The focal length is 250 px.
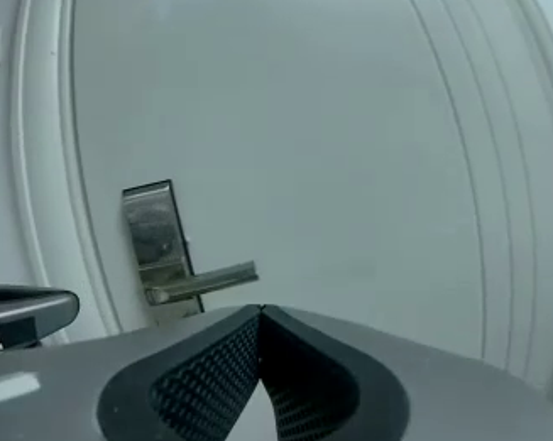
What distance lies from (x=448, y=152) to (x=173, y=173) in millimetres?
382

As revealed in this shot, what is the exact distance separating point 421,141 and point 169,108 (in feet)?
1.126

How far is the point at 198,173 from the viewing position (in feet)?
0.988

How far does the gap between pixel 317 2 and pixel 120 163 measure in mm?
356

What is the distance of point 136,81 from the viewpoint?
0.923ft

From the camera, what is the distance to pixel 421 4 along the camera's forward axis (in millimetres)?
296

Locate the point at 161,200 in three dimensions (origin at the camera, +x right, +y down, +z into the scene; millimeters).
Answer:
(-141, -23, 294)

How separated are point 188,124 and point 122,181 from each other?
11.5 cm

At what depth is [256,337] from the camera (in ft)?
0.343

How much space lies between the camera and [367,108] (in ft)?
1.011

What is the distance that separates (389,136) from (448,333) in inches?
12.56

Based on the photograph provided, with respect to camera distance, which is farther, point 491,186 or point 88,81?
point 491,186

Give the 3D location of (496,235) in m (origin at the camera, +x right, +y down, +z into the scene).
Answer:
(0.352, 0.033, 0.341)

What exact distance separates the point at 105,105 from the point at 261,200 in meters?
0.249

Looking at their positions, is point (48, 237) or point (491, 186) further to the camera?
point (491, 186)

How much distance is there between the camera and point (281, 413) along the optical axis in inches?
3.81

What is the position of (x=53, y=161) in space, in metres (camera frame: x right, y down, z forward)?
(-0.313, -0.075, 0.280)

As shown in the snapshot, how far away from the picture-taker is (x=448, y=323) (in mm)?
348

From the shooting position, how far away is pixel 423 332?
0.346m

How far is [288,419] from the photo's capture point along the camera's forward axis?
92 millimetres

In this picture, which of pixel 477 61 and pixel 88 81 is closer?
pixel 88 81
